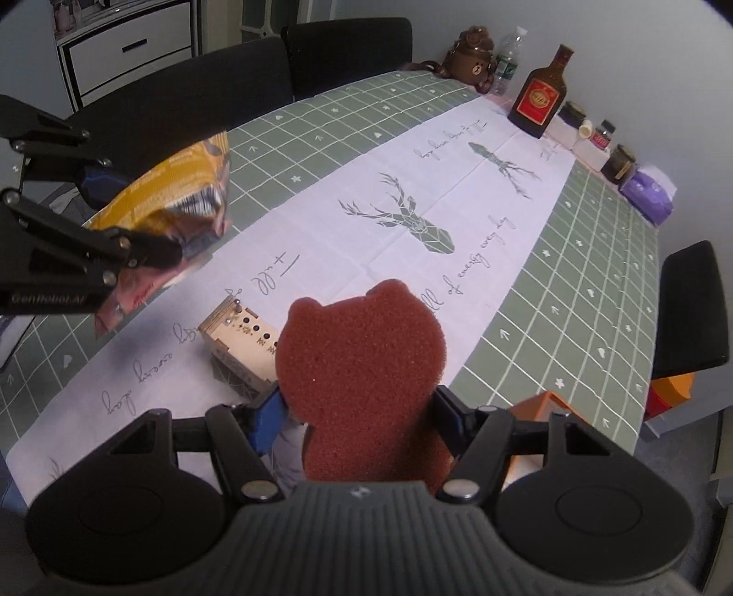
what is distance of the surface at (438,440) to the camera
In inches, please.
~5.0 in.
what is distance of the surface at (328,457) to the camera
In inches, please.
~4.8 in.
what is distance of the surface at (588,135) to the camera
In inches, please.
~25.2 in.
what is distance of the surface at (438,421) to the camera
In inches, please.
~4.9 in.
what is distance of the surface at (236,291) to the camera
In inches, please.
~13.8 in.
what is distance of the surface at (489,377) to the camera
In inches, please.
~14.1 in.
